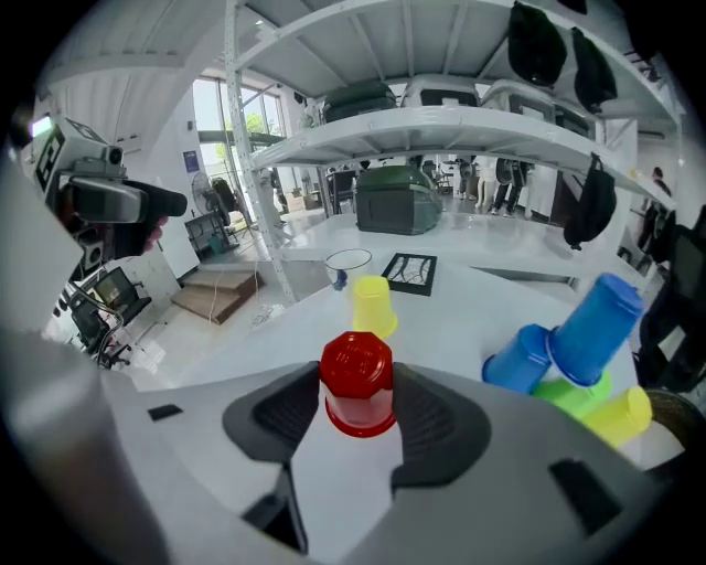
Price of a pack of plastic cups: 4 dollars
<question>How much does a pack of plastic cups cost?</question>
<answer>A pack of plastic cups costs 4 dollars.</answer>
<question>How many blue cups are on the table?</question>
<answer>There are two blue cups on the table.</answer>
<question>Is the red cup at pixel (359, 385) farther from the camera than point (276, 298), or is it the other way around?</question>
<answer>point (276, 298)</answer>
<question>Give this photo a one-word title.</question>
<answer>Cups</answer>
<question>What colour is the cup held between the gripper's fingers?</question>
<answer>The cup in the gripper is red.</answer>
